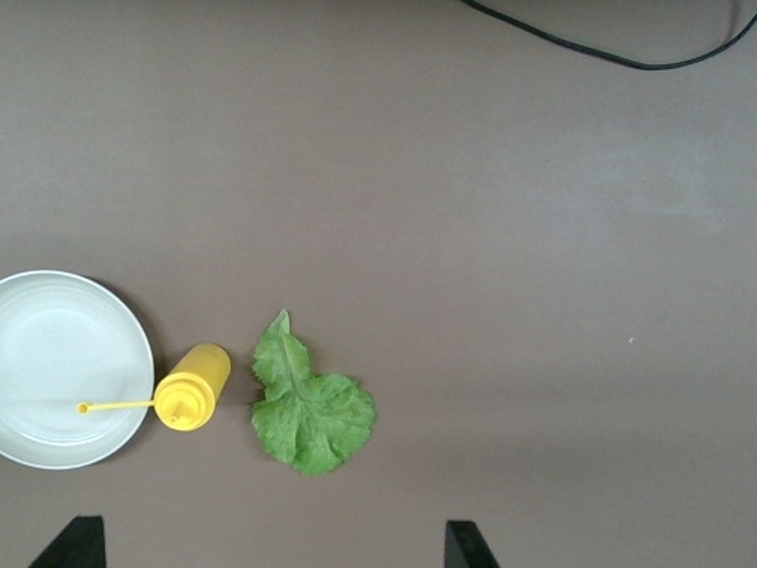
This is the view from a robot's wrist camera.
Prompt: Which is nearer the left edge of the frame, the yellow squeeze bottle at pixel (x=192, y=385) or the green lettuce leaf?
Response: the yellow squeeze bottle

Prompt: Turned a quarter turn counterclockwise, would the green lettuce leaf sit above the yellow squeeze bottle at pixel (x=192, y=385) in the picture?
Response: yes

